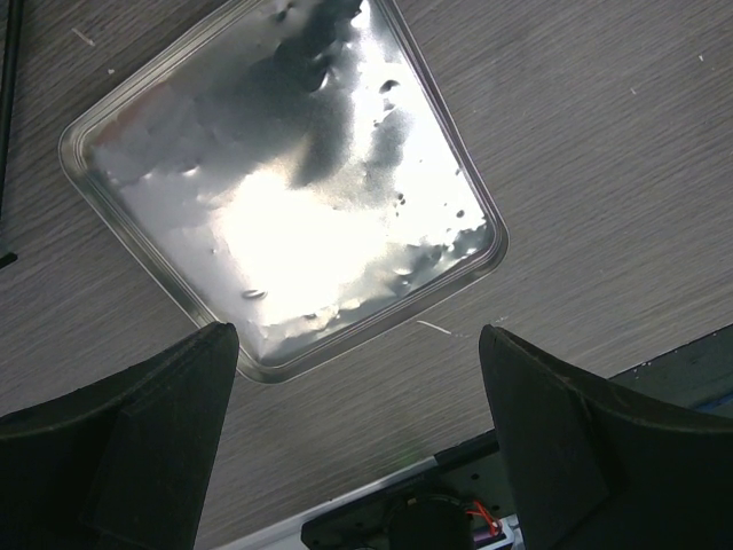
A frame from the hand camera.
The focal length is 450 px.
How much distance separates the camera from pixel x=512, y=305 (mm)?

Approx. 283 millimetres.

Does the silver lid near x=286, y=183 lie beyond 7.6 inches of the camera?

Yes.

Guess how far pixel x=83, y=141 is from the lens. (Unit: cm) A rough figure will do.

Approx. 23 centimetres.

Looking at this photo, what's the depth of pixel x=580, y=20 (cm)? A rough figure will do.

Approx. 22 centimetres.

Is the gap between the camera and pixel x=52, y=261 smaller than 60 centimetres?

Yes.

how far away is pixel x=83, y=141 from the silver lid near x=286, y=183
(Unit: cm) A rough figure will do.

Approx. 11 centimetres.

